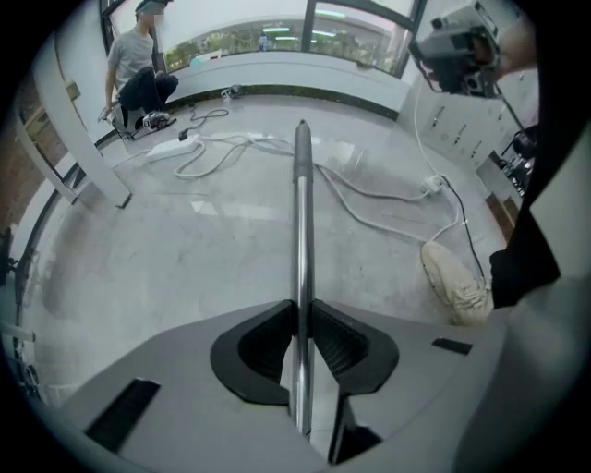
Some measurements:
the glossy pale grey stone floor located at [166, 248] camera distance:
212 mm
distance from camera to the surface at [405, 245]:
269 mm
